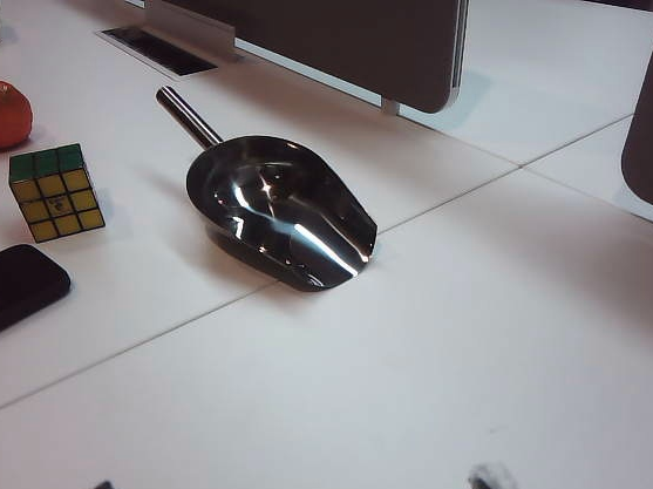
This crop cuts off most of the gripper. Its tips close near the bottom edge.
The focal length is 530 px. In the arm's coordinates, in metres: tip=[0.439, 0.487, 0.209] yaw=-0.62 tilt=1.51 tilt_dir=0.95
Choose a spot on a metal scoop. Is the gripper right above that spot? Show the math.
Metal scoop: at (279, 211)
Going straight down, the gripper lands: below the image
Offset right in the image ≈ -0.053 m
Offset up in the image ≈ 0.338 m
Image right, in the arm's axes = (cos(yaw), sin(yaw)) = (cos(-0.62), sin(-0.62)) = (0.814, -0.581)
Image up, in the arm's axes = (-sin(yaw), cos(yaw)) = (0.581, 0.814)
Move = offset right · image right + offset up · image up = -0.053 · (0.814, -0.581) + 0.338 · (0.581, 0.814) = (0.153, 0.306) m
New position = tip + move = (0.439, 0.487) + (0.153, 0.306) = (0.592, 0.793) m
Length of the move = √(0.153² + 0.306²) = 0.342 m
Lined up (within 0.02 m)? 0.342 ≥ 0.02, so no
